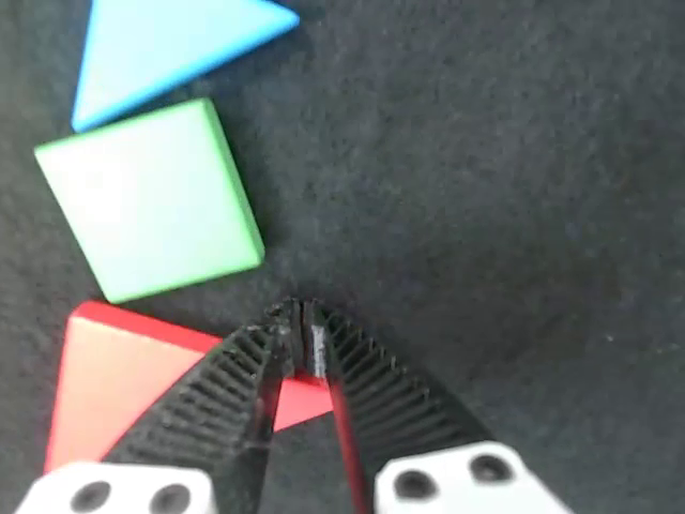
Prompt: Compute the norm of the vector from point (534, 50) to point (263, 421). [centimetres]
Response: 9.1 centimeters

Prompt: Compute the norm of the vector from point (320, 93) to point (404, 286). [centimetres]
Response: 4.8 centimeters

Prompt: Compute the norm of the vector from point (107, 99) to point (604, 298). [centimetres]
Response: 11.8 centimeters

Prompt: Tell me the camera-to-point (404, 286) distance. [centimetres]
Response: 11.7 centimeters

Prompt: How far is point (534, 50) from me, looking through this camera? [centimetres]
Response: 9.6 centimeters

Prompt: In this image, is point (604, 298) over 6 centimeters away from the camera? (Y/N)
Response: Y

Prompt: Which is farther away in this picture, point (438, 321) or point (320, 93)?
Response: point (438, 321)

